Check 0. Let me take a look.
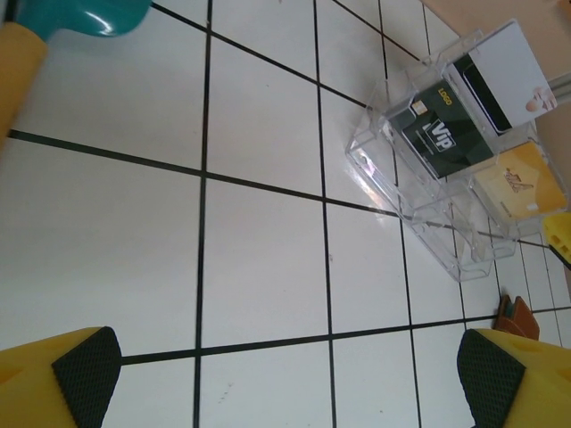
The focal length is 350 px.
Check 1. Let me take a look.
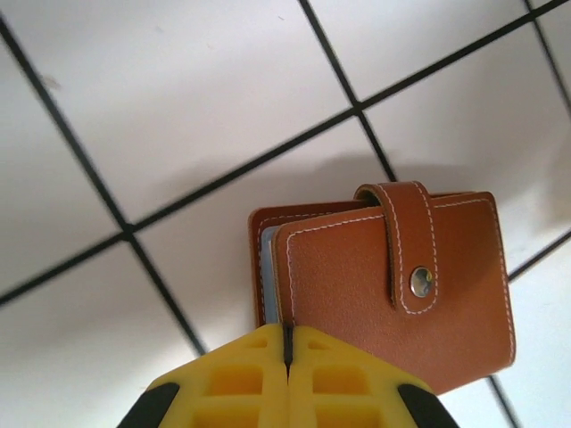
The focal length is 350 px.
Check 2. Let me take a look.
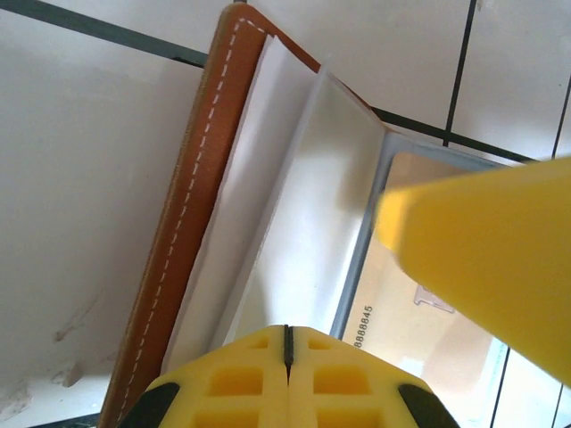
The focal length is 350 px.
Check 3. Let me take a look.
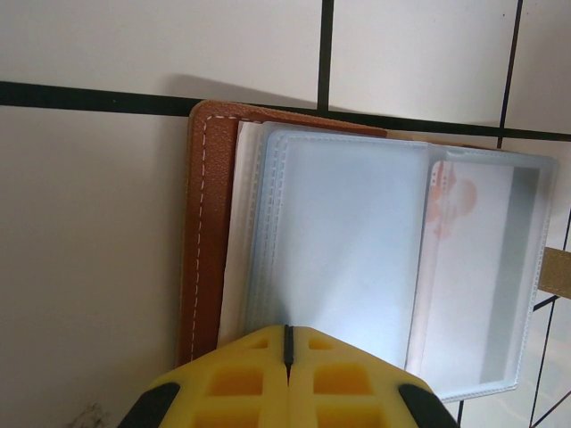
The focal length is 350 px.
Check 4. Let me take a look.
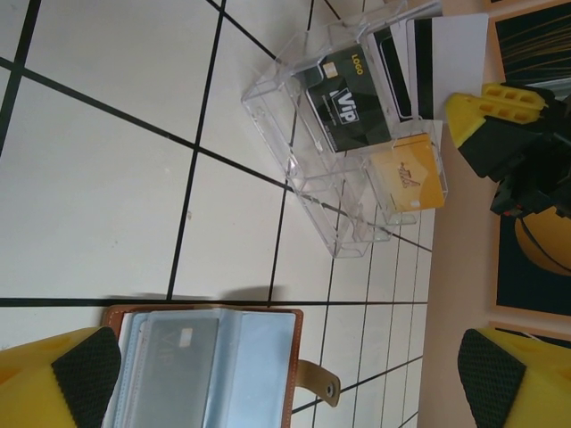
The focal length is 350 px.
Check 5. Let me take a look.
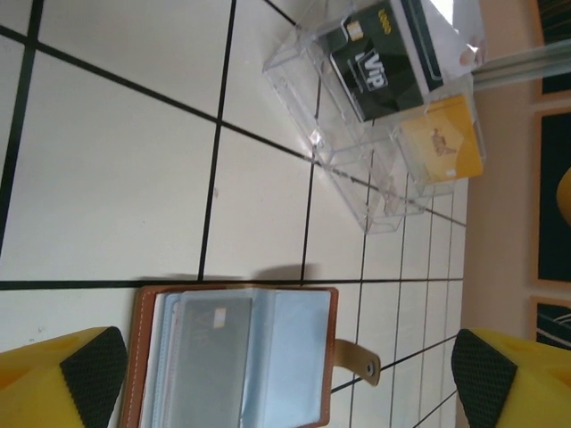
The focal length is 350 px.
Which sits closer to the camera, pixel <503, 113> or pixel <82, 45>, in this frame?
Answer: pixel <82, 45>
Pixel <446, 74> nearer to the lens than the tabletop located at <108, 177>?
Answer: No
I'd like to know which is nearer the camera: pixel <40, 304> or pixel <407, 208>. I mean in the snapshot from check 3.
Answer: pixel <40, 304>
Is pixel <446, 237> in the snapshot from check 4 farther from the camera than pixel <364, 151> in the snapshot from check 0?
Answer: Yes
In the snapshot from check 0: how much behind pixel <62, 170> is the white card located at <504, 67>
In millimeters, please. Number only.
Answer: 122
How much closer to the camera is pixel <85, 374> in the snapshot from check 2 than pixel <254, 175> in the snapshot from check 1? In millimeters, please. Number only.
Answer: 42
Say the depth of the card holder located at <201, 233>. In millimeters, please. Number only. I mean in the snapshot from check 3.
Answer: 77
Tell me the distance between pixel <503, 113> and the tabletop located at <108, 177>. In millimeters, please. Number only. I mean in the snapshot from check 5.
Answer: 774
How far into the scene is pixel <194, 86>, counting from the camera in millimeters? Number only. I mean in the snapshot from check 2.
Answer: 93
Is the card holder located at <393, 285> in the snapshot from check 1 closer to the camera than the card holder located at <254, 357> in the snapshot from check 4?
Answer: Yes
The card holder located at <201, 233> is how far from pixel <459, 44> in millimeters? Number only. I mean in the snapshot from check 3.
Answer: 113
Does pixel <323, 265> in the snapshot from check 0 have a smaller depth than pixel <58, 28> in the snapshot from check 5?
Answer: No
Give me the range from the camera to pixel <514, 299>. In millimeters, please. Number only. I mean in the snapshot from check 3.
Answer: 137
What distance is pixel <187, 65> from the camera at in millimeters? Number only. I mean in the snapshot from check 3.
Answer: 75
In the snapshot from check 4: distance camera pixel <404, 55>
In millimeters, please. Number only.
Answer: 271
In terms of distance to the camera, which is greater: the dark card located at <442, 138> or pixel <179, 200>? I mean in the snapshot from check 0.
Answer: dark card located at <442, 138>
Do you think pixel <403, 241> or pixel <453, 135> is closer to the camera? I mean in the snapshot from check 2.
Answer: pixel <403, 241>
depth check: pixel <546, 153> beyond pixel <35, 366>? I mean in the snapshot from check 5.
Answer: Yes
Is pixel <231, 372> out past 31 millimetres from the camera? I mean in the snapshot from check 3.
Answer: Yes
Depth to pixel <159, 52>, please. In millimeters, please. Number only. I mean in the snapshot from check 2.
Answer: 87
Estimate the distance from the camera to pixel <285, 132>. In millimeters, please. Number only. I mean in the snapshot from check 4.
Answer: 303
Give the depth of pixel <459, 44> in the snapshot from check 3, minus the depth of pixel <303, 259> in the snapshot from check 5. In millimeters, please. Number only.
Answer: -163
